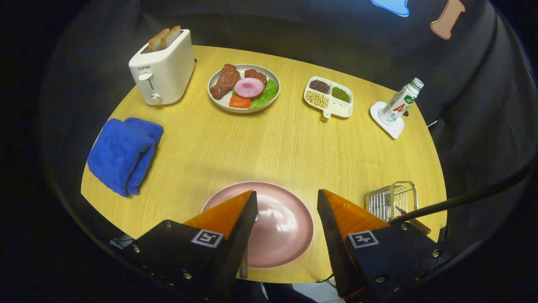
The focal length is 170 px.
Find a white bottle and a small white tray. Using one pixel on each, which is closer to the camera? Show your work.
White bottle: at (402, 101), depth ~ 44.4 cm
Small white tray: at (329, 97), depth ~ 52.7 cm
Comparison: 44.4 < 52.7
Closer to the camera: white bottle
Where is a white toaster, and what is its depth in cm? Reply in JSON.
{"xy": [162, 70], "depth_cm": 26.2}
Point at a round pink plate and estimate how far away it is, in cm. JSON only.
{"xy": [277, 235], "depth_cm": 24.1}
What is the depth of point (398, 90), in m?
0.671
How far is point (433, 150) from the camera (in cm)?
51.6
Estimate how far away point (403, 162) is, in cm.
43.5
